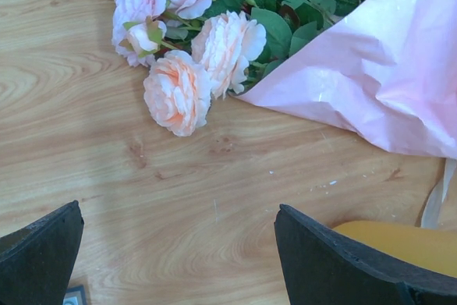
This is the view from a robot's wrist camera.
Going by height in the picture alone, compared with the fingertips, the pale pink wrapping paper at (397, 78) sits higher.
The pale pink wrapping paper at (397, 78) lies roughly 0.282 meters from the fingertips.
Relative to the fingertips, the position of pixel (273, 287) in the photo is lower.
